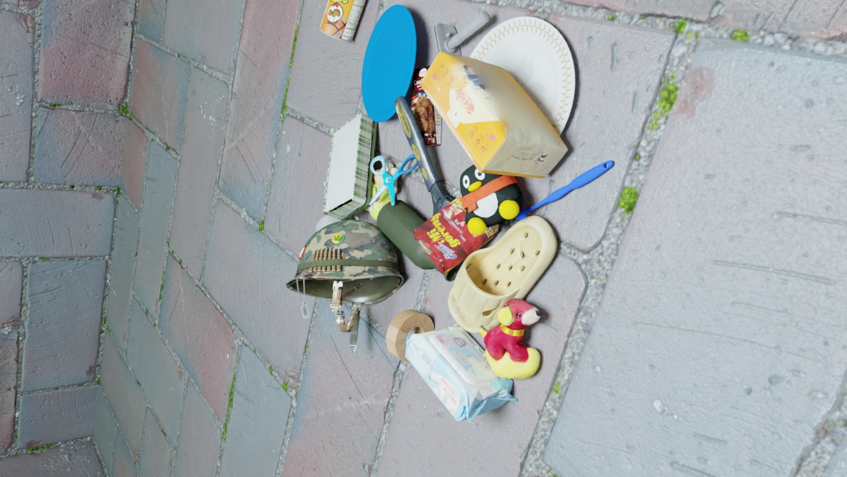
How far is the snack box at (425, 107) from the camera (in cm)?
112.3
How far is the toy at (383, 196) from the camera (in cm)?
122.0
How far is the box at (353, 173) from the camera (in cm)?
125.0
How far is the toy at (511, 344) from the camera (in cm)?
95.7
